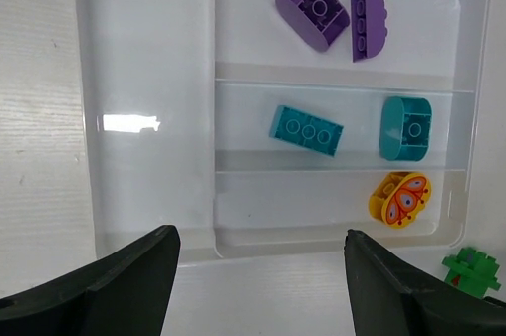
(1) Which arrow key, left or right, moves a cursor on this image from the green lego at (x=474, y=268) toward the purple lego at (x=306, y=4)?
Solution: Left.
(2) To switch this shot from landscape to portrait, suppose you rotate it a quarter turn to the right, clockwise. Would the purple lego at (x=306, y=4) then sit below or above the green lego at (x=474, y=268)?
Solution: Above.
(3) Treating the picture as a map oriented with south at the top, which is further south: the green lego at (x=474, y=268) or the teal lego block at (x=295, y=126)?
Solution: The teal lego block.
